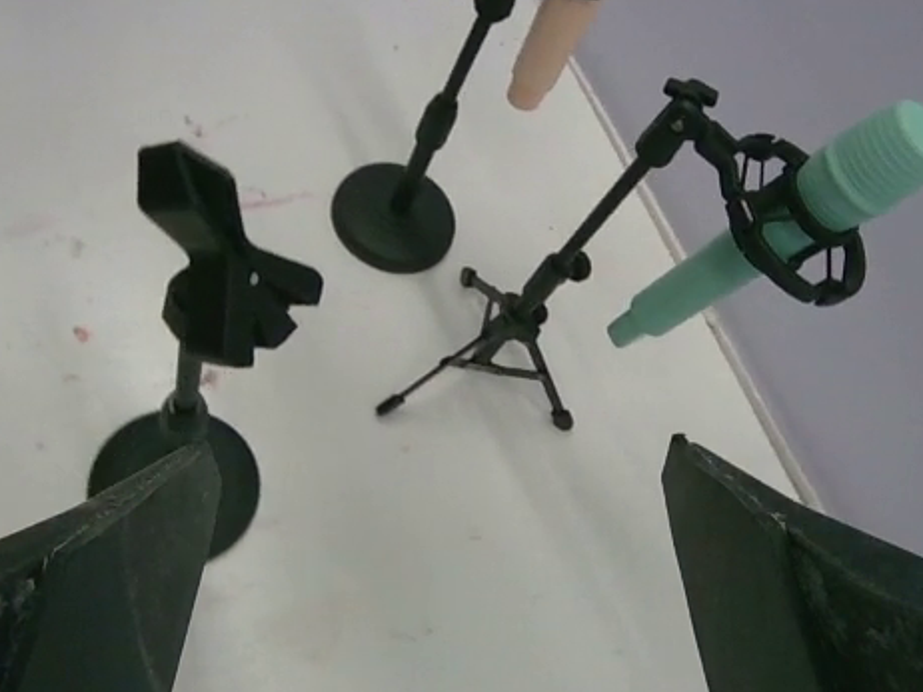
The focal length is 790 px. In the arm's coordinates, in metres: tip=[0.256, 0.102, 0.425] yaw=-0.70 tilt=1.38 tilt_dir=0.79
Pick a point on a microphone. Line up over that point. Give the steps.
Microphone: pixel (890, 153)
Going straight down, the gripper lands at: (235, 688)
Error right in the image ≈ 0.232 m
Error up in the image ≈ 0.197 m
Image right, in the arm's axes = (cos(yaw), sin(yaw)) = (cos(-0.70), sin(-0.70)) = (0.765, -0.644)
Image up, in the arm's axes = (-sin(yaw), cos(yaw)) = (0.644, 0.765)
Move = error right × image right + error up × image up = 0.232 × (0.765, -0.644) + 0.197 × (0.644, 0.765) = (0.304, 0.001) m
New position = tip + move = (0.256, 0.102) + (0.304, 0.001) = (0.560, 0.103) m
Length of the move = √(0.304² + 0.001²) = 0.304 m
Lined up before moving (within 0.02 m)? 0.304 ≥ 0.02, so no
